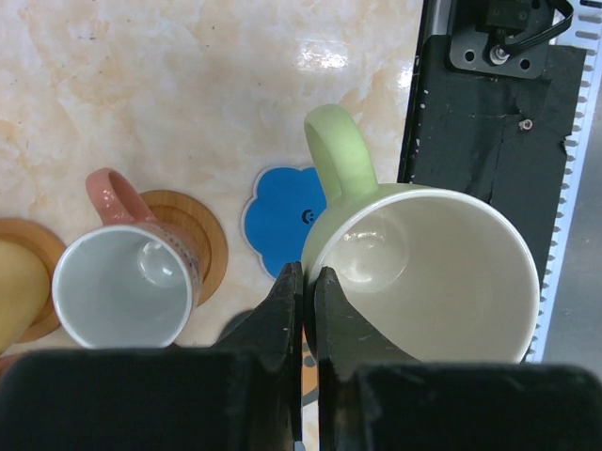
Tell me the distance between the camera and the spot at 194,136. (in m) 0.286 m
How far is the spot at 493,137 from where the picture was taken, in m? 0.291 m
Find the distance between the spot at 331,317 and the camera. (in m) 0.094 m
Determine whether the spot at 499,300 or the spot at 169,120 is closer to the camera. the spot at 499,300
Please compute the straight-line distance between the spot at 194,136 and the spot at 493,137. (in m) 0.214 m
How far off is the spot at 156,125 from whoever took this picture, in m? 0.284 m
